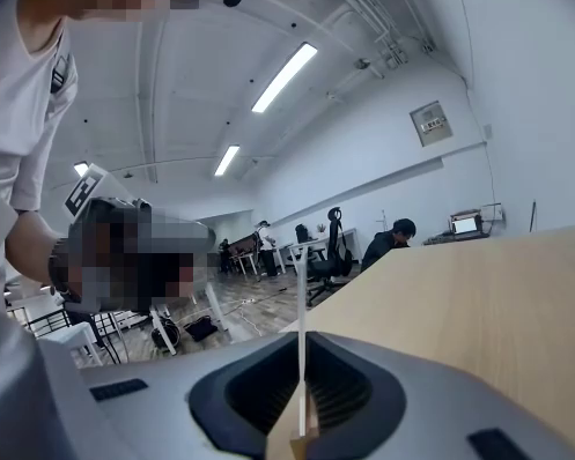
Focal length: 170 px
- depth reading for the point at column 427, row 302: 0.3 m
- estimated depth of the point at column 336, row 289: 2.3 m
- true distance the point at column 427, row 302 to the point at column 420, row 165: 2.7 m
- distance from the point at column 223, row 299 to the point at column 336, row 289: 2.6 m
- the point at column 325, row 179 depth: 3.5 m
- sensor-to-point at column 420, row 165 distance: 2.1 m
